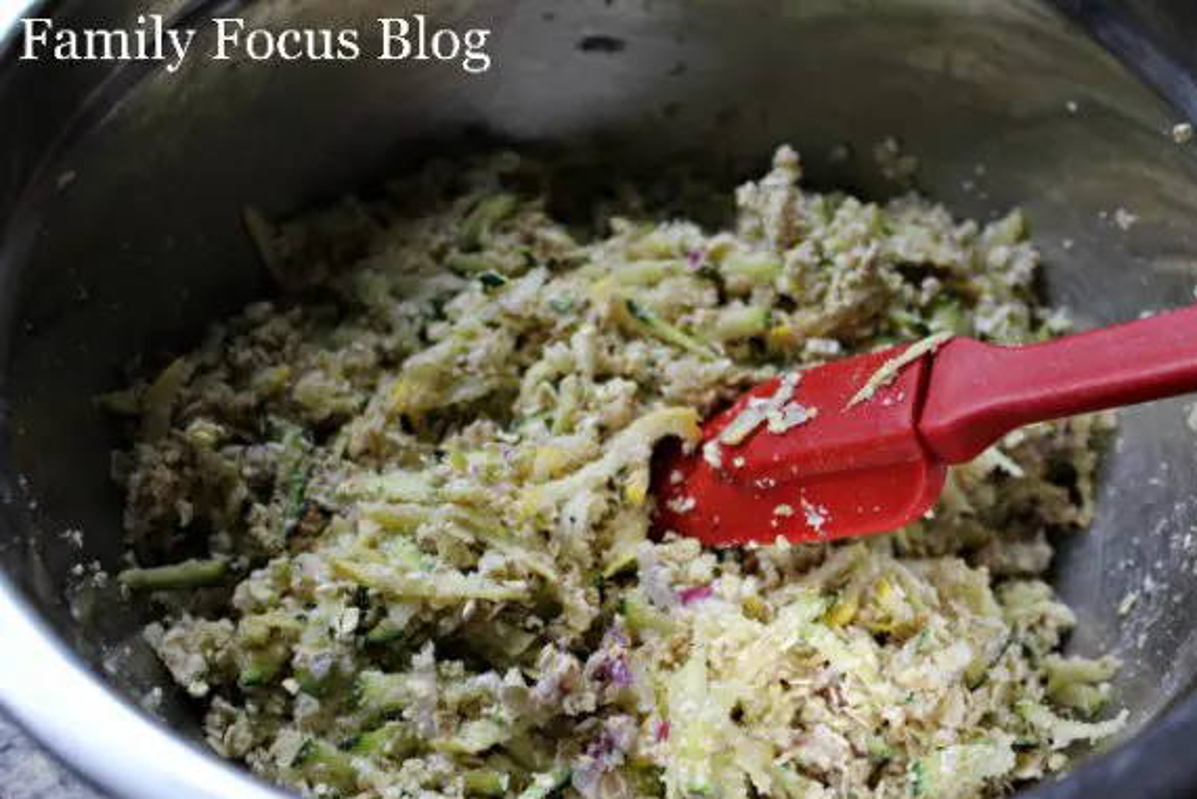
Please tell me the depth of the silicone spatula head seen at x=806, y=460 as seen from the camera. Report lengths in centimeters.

about 50 cm

